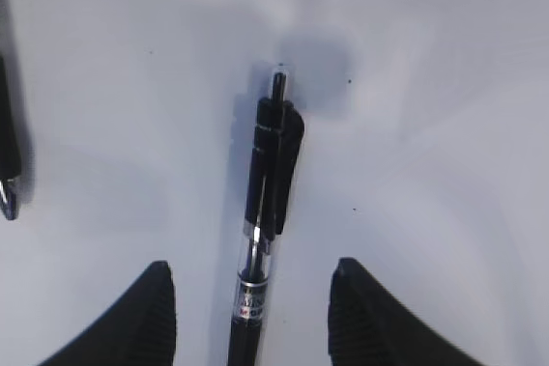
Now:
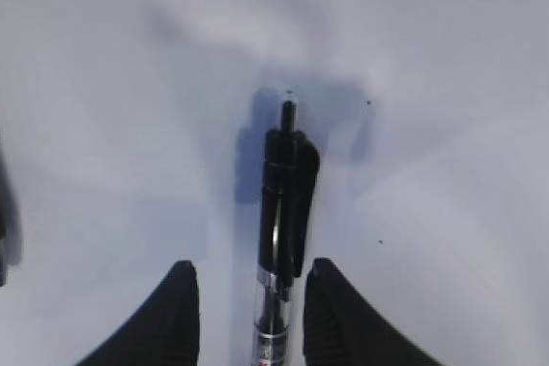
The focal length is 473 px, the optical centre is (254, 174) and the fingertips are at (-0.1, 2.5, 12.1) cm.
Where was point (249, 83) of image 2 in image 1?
[247, 51]
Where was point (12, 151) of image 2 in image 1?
[33, 98]
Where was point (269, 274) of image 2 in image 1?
[253, 228]
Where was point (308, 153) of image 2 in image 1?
[295, 121]
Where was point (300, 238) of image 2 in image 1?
[282, 197]
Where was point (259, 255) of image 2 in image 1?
[246, 210]
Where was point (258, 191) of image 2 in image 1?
[248, 152]
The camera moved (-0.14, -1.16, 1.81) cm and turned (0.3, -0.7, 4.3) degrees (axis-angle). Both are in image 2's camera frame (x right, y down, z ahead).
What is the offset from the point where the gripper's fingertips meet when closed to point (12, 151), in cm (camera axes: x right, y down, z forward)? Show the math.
In image 1: (33, 98)
Lens distortion: small
With the camera's turn undone = (33, 98) rotated by (-0.3, 0.7, -4.3) degrees = (35, 117)
Disparity in y = 117 - 151 = -34 px
Pixels from centre = 117 - 174 = -57 px
Depth = (focal length × move down - pixels from centre × move ahead) / disparity = (473 × (-1.16) - (-57) × 1.81) / (-34) = (-548.68 - (-103.17)) / (-34) = -445.51 / (-34) = 13.1 cm
Right of the camera = (x - centre x) × depth / focal length = (12 - 254) × 13.1 / 473 = -6.7 cm
Down from the camera = (y - centre y) × depth / focal length = (151 - 174) × 13.1 / 473 = -0.6 cm
Offset = (right, down, depth) - fingertips = (-6.7, -0.6, 13.1) - (-0.1, 2.5, 12.1) = (-6.6, -3.1, 1.0) cm
Between the fingers? no
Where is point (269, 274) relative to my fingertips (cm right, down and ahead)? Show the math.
In image 1: (253, 228)
Lens distortion: small
With the camera's turn undone = (253, 228) rotated by (-0.3, 0.7, -4.3) degrees = (263, 230)
Disparity in y = 230 - 274 = -44 px
Pixels from centre = 230 - 174 = 56 px
Depth = (focal length × move down - pixels from centre × move ahead) / disparity = (473 × (-1.16) - 56 × 1.81) / (-44) = (-548.68 - 101.36) / (-44) = -650.04 / (-44) = 14.8 cm
Right of the camera = (x - centre x) × depth / focal length = (269 - 254) × 14.8 / 473 = 0.5 cm
Down from the camera = (y - centre y) × depth / focal length = (274 - 174) × 14.8 / 473 = 3.1 cm
Offset = (right, down, depth) - fingertips = (0.5, 3.1, 14.8) - (-0.1, 2.5, 12.1) = (0.6, 0.6, 2.7) cm
Between the fingers? no
